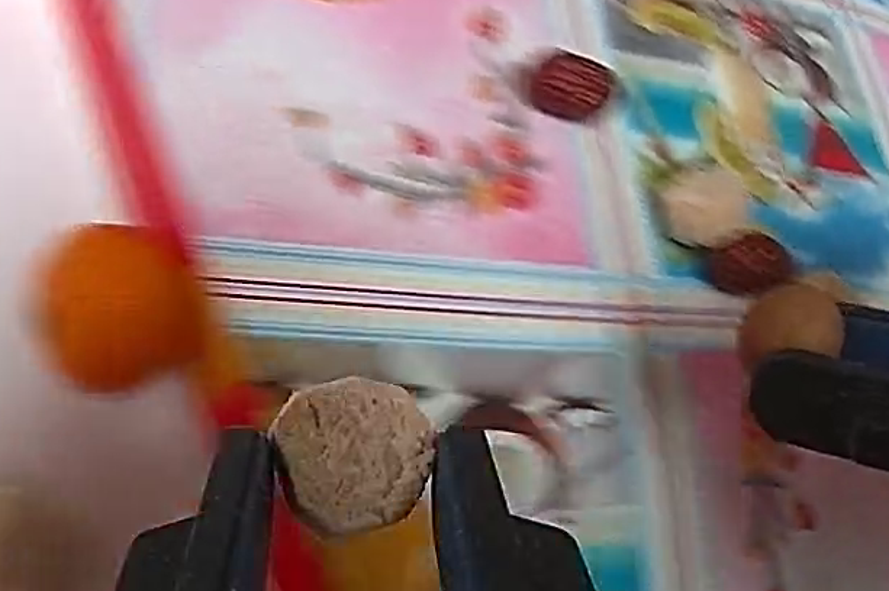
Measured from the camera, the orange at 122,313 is 161 mm away.
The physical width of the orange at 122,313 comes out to 31 mm.
